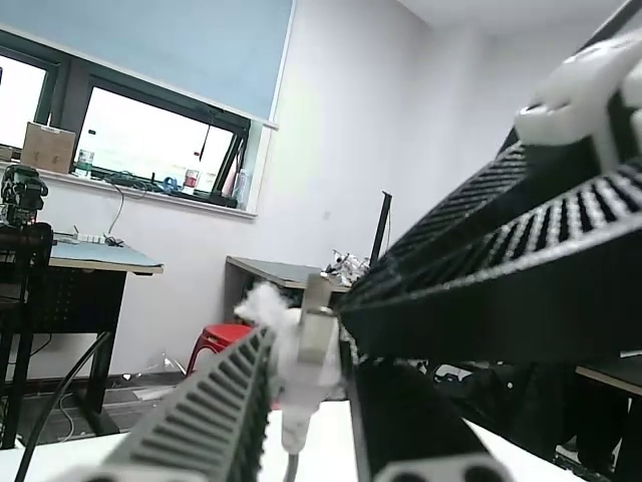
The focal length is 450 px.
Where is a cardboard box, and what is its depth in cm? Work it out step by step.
Pixel: (47, 147)
Opposite edges: (44, 169), (52, 127)
Apparent span = sqrt((52 - 44)^2 + (169 - 127)^2) = 43 px
Physical span: about 16.3 cm
Depth = focal length * physical span / apparent span = 450 * 16.3 / 43 = 170.6 cm
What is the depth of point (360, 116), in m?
2.689
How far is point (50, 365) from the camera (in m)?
1.811
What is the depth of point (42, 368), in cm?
179.5
